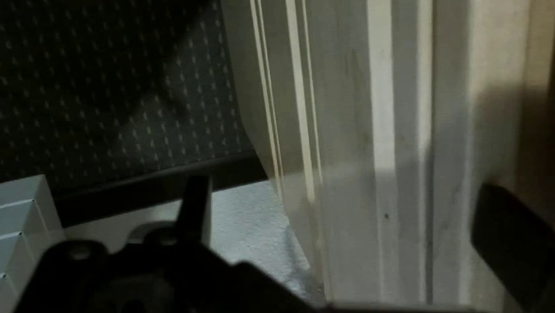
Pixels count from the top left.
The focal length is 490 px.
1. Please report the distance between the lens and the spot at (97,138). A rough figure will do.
Looks like 34 inches.
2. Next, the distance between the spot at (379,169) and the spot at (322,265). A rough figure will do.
8 inches
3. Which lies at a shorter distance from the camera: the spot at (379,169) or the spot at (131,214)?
The spot at (379,169), it seems.
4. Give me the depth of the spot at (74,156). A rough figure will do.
About 34 inches from the camera.
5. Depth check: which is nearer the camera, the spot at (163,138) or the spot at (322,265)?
Going with the spot at (322,265).
